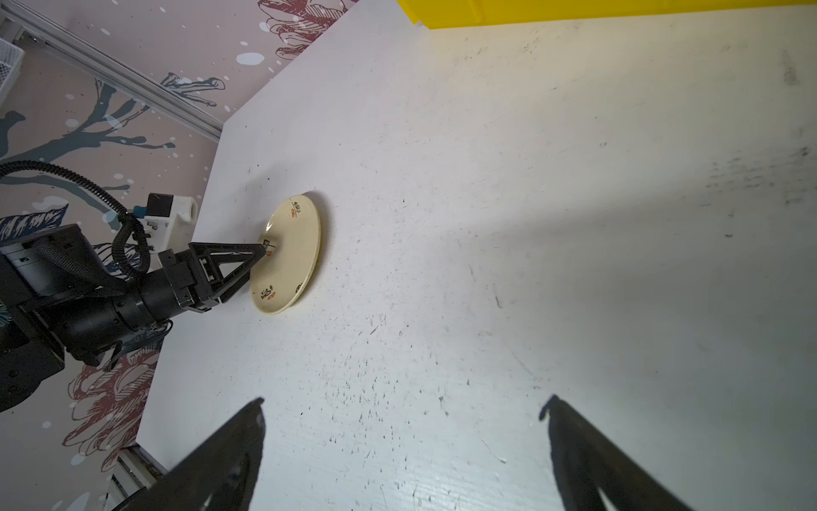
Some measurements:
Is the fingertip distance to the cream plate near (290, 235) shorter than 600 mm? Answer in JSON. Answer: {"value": true}
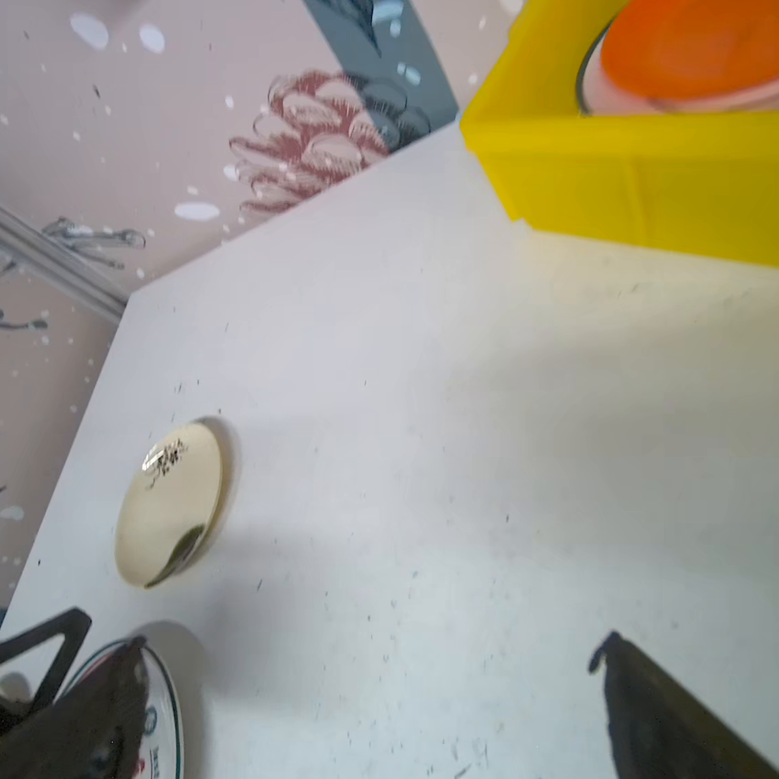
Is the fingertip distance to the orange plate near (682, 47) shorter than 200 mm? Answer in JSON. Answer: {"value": false}
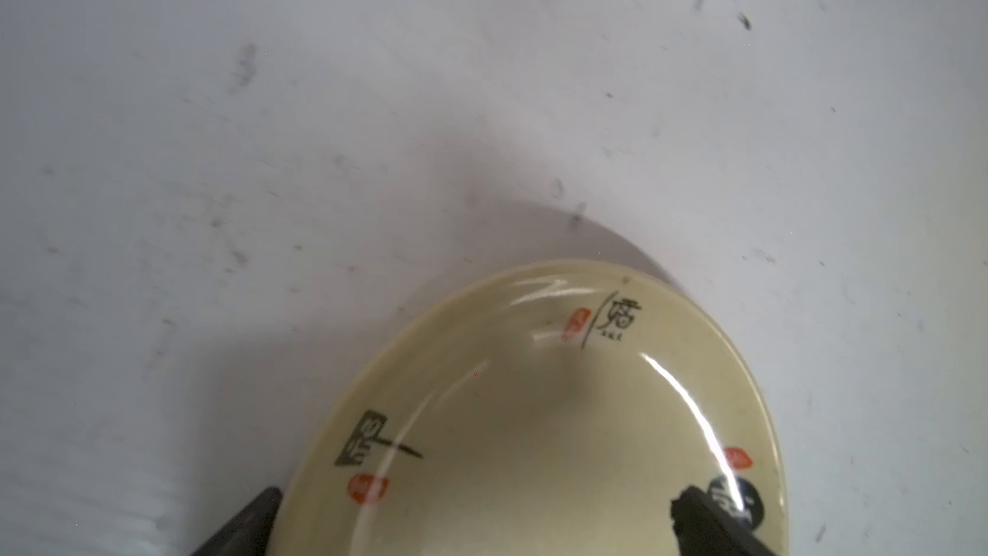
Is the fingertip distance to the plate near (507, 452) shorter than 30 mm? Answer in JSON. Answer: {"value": true}
